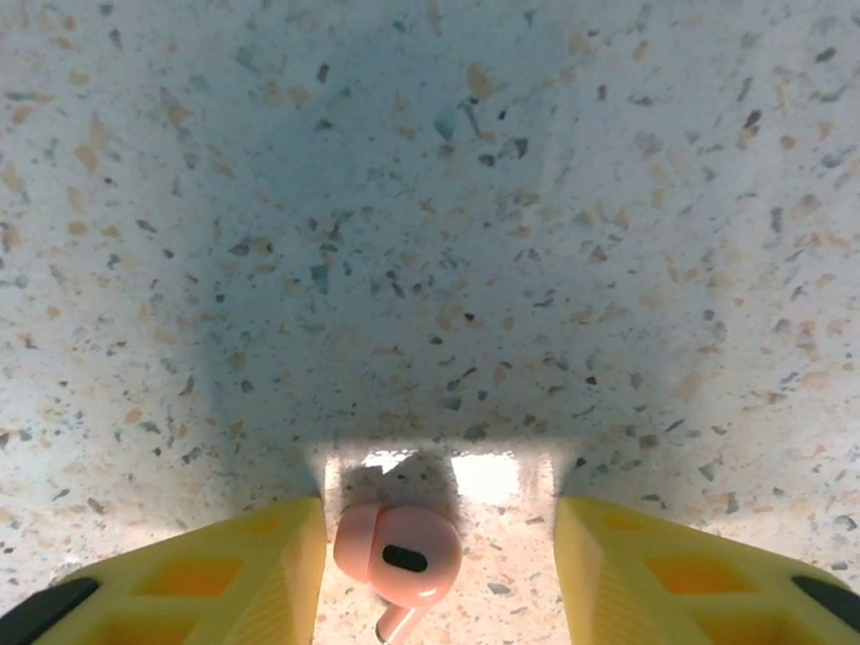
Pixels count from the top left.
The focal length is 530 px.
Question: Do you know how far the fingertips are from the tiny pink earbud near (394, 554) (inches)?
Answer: 0.5 in

